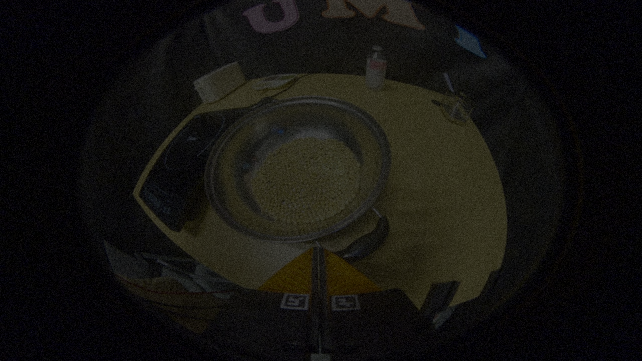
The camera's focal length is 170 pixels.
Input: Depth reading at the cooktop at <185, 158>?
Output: 0.245 m
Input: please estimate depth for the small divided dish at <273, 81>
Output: 0.504 m
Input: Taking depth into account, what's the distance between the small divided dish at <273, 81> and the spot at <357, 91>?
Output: 0.343 m
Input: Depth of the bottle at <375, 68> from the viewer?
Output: 0.348 m
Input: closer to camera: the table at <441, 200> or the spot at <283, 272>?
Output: the spot at <283, 272>
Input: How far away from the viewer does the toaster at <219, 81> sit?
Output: 0.440 m
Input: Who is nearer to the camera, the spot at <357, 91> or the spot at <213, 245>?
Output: the spot at <213, 245>
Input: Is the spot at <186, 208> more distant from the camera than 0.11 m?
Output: yes
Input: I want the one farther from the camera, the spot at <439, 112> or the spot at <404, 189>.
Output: the spot at <439, 112>
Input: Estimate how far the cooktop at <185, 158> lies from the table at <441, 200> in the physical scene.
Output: 0.503 m
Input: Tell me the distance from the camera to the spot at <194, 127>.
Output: 0.305 m
